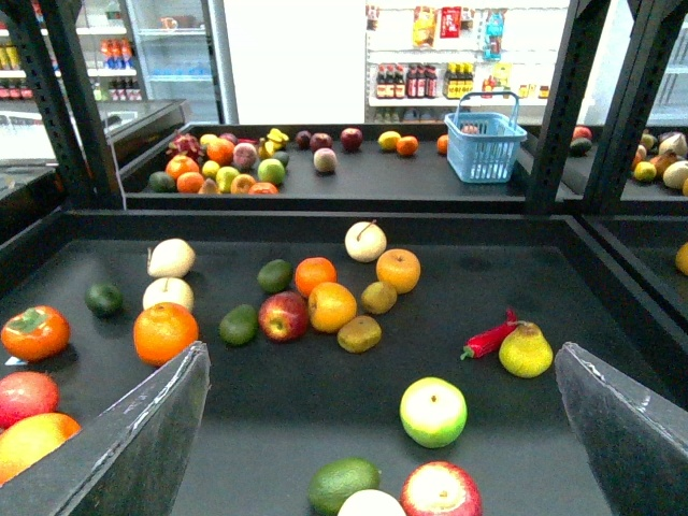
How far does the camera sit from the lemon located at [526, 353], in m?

About 0.614 m

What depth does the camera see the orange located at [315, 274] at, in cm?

About 78.1 cm

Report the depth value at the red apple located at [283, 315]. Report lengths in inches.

About 26.8 in

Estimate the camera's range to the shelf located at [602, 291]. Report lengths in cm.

About 79.8 cm

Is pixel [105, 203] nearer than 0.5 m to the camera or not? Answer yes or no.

No

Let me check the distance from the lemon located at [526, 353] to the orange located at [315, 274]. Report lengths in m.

About 0.372 m

